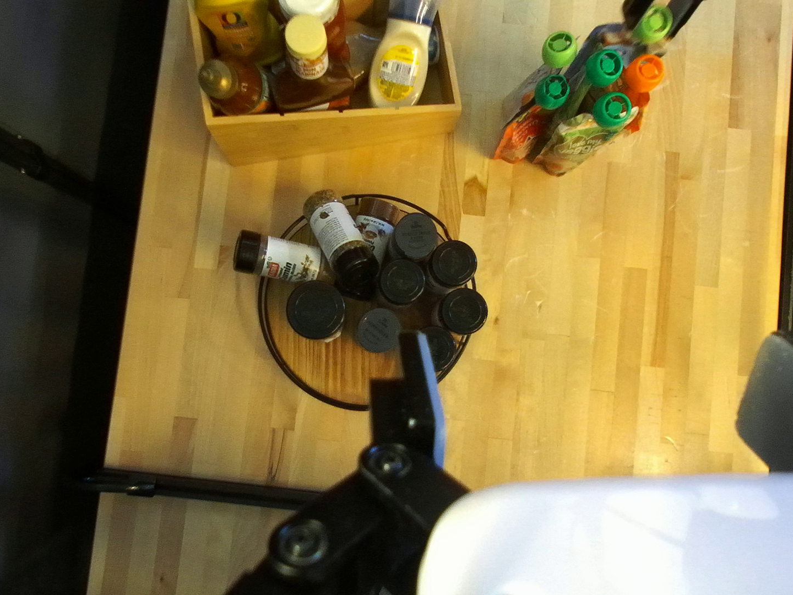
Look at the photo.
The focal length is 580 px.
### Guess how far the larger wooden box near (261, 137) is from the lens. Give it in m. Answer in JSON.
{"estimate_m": 0.624}

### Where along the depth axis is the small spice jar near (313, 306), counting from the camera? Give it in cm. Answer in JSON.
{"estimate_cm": 53.1}

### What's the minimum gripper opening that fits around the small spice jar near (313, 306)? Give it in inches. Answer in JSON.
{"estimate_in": 2.1}

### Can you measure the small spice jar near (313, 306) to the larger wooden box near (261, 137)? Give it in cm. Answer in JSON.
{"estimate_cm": 21.5}

